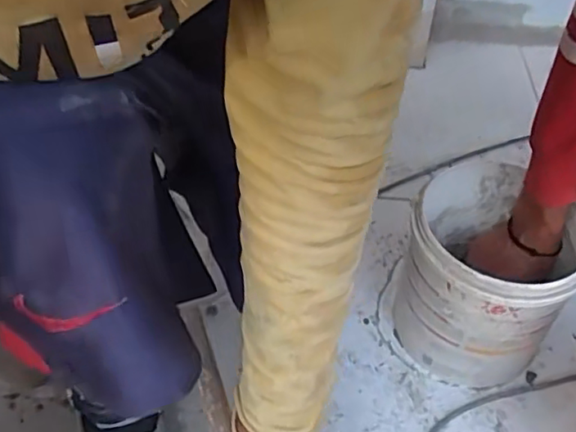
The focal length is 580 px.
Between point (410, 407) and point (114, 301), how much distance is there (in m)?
0.43

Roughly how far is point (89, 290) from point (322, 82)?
0.542ft

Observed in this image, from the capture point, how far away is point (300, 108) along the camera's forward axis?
318 millimetres

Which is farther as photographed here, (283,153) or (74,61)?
(283,153)

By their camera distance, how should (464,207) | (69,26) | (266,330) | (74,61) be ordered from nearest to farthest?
(69,26) → (74,61) → (266,330) → (464,207)

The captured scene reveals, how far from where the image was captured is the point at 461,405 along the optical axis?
63.8 cm

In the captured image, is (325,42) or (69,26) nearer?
(69,26)

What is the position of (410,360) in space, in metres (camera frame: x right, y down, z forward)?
(0.145, 0.171, 0.677)

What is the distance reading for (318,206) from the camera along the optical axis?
35.2cm

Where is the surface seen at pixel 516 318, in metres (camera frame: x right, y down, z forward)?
(0.224, 0.100, 0.554)

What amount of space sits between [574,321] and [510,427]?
0.652ft

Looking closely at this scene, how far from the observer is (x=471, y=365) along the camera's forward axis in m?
0.63

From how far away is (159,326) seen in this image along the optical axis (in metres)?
0.35

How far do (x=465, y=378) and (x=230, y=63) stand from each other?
47.1 cm

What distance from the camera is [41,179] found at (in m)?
0.30

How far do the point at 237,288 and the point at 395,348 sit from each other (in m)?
0.21

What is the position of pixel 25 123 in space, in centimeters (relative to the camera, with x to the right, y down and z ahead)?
(-12.9, -4.5, 29.2)

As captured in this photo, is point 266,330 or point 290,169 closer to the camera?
point 290,169

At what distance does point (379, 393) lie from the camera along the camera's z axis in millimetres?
652

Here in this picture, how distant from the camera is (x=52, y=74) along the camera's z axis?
29.2cm

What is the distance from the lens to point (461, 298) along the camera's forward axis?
0.56m

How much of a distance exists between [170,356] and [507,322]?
35.5 cm

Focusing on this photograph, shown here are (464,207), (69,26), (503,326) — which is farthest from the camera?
(464,207)
